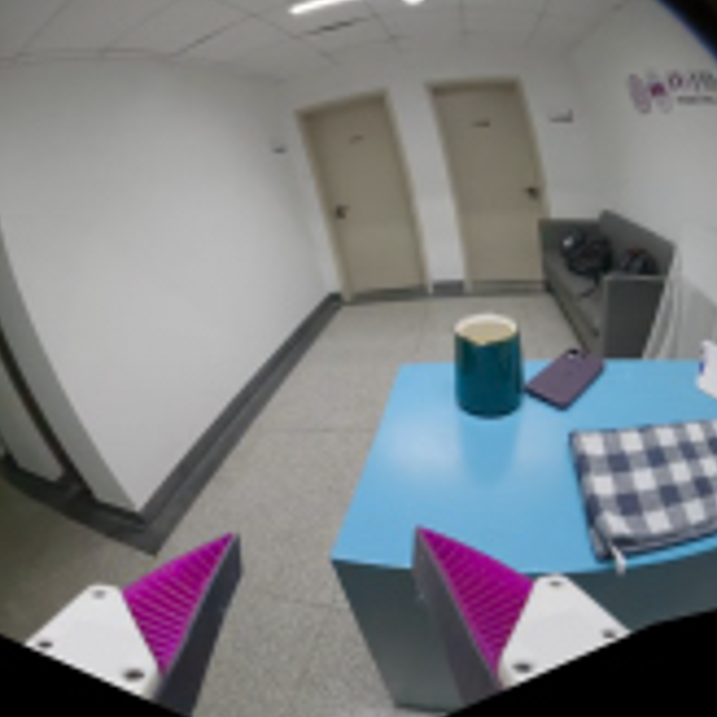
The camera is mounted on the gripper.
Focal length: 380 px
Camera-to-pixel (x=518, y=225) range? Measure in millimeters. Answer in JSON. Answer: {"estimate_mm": 3360}
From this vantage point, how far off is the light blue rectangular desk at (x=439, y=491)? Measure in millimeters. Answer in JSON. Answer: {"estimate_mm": 418}
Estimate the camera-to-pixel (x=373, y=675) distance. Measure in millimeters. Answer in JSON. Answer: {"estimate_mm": 865}
